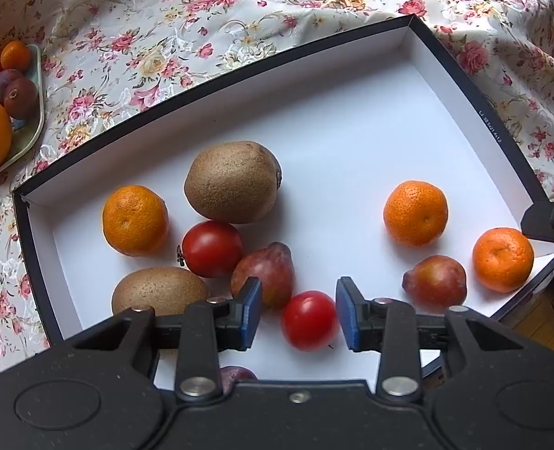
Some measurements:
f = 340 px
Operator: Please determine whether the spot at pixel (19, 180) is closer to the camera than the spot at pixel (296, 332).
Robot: no
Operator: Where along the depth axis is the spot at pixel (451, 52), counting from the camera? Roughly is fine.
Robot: 23 centimetres
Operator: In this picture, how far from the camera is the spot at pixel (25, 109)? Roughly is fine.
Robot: 23 centimetres
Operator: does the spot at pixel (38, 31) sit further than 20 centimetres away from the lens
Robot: yes
